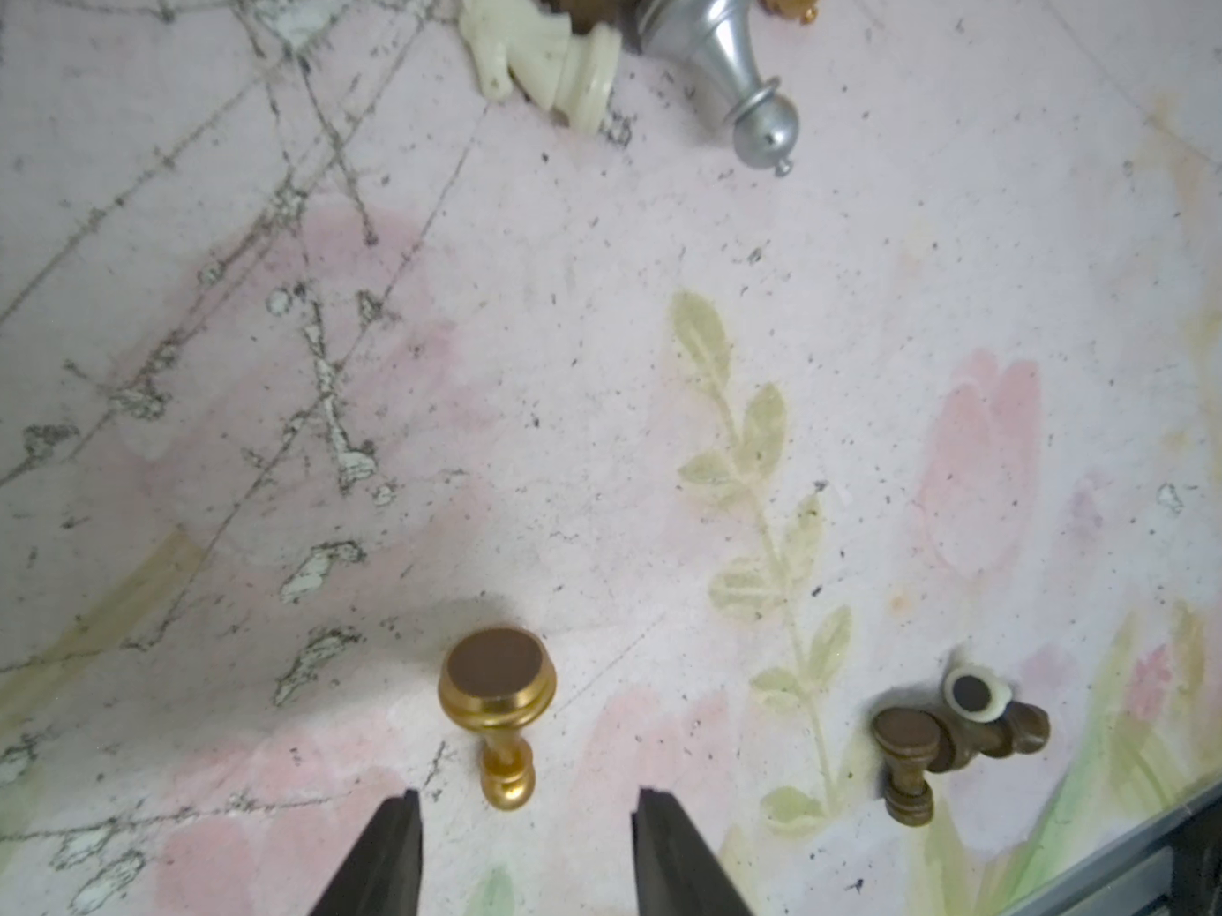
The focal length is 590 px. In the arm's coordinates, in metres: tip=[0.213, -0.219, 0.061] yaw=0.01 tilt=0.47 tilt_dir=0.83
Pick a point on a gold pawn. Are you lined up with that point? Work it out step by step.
Gold pawn: at (498, 704)
Spot straight below the gripper: (486, 745)
Error right in the image ≈ 0.002 m
Error up in the image ≈ 0.008 m
Image right, in the arm's axes = (cos(yaw), sin(yaw)) = (cos(0.01), sin(0.01)) = (1.000, 0.010)
Image up, in the arm's axes = (-sin(yaw), cos(yaw)) = (-0.010, 1.000)
Move = error right * image right + error up * image up = 0.002 * (1.000, 0.010) + 0.008 * (-0.010, 1.000) = (0.002, 0.008) m
New position = tip + move = (0.213, -0.219) + (0.002, 0.008) = (0.215, -0.211) m
Distance to move = sqrt(0.002^2 + 0.008^2) = 0.008 m
Lined up (within 0.02 m)? 0.008 < 0.02, so yes
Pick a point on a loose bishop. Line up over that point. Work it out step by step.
Loose bishop: at (728, 62)
Spot straight below the gripper: (486, 745)
Error right in the image ≈ 0.051 m
Error up in the image ≈ 0.126 m
Image right, in the arm's axes = (cos(yaw), sin(yaw)) = (cos(0.01), sin(0.01)) = (1.000, 0.010)
Image up, in the arm's axes = (-sin(yaw), cos(yaw)) = (-0.010, 1.000)
Move = error right * image right + error up * image up = 0.051 * (1.000, 0.010) + 0.126 * (-0.010, 1.000) = (0.050, 0.127) m
New position = tip + move = (0.213, -0.219) + (0.050, 0.127) = (0.263, -0.092) m
Distance to move = sqrt(0.050^2 + 0.127^2) = 0.136 m
Lined up to begin with (within 0.02 m)? 0.136 >= 0.02, so no
